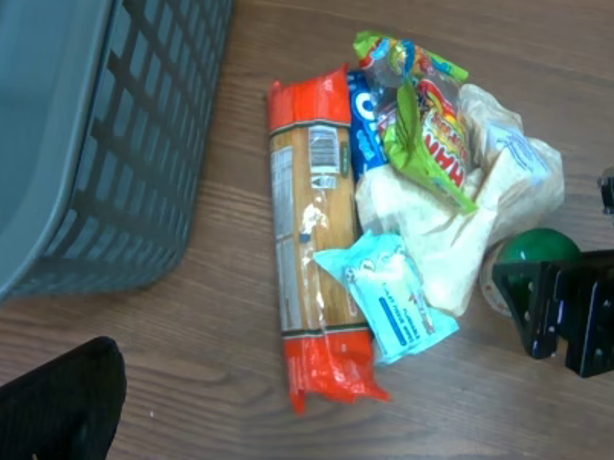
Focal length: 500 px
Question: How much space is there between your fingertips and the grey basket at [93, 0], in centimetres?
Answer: about 21 centimetres

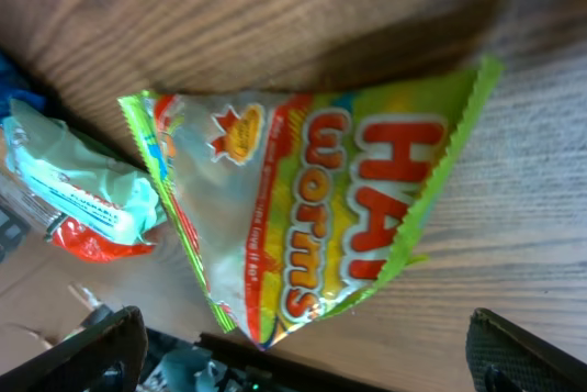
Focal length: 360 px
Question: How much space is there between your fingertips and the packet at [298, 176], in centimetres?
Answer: about 5 centimetres

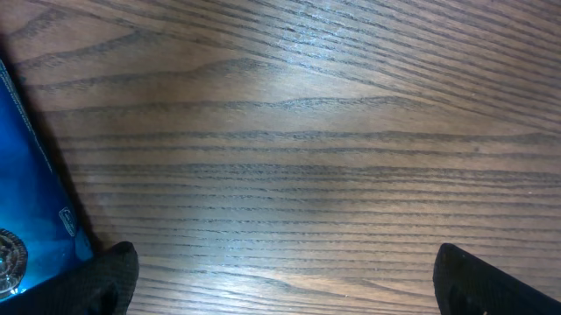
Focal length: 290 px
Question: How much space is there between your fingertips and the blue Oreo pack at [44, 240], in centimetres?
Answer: about 11 centimetres

